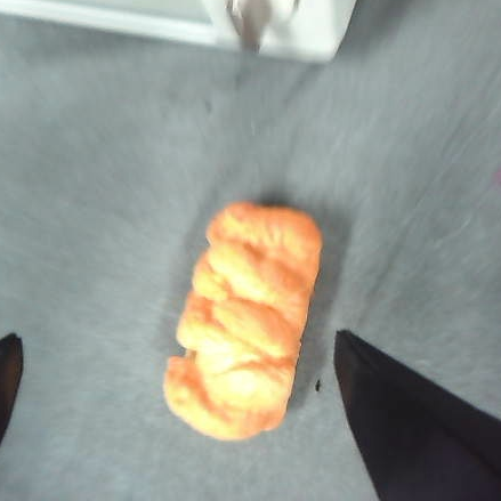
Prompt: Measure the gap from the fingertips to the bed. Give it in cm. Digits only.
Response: Not in this picture

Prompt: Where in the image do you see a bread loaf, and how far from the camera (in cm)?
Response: (245, 316), 22.6 centimetres

